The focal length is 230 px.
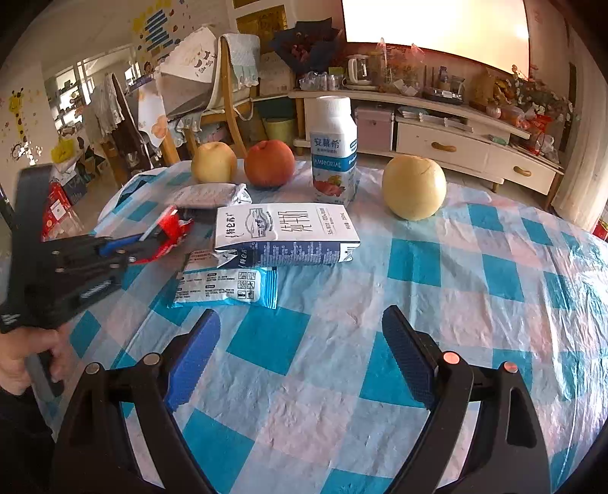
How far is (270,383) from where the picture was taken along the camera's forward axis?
0.151 metres

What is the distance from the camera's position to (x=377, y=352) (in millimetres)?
159

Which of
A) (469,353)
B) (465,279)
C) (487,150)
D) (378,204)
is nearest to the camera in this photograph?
(469,353)

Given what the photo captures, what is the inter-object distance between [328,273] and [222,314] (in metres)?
0.107

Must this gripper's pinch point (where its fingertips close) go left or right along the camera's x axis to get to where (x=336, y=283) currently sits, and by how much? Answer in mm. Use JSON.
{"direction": "right", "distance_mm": 31}

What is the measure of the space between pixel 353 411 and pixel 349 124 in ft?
0.880

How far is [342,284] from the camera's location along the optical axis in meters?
0.209

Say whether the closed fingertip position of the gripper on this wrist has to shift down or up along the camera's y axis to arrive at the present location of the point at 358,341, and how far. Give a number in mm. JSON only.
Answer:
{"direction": "down", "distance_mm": 36}

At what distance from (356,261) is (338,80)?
1272 millimetres

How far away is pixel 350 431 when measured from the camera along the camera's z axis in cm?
11.9

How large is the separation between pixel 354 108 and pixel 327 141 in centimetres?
113.4

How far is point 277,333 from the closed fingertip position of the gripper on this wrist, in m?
0.065

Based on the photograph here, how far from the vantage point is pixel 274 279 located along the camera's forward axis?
21.1 cm

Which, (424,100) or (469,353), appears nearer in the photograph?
(469,353)

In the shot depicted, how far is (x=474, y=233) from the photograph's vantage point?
0.231 metres

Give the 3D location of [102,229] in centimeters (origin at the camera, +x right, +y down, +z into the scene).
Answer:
(-39.2, -3.7, 33.7)

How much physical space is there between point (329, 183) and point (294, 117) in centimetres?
131.3

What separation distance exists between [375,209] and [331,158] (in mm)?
85

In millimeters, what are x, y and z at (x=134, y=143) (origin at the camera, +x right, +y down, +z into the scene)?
(-1043, -662, 1078)

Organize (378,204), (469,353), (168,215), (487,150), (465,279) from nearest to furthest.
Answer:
1. (469,353)
2. (465,279)
3. (168,215)
4. (378,204)
5. (487,150)

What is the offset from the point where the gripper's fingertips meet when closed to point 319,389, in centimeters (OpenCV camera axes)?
(1.2, 6.5, 1.5)

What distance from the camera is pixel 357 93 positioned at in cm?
102.8

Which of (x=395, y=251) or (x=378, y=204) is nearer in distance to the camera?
(x=395, y=251)

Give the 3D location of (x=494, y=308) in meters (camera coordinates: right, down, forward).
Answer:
(0.186, 0.057, 0.160)

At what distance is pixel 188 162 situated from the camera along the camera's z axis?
494mm

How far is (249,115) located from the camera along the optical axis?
4.506 ft

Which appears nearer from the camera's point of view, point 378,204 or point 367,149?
point 378,204
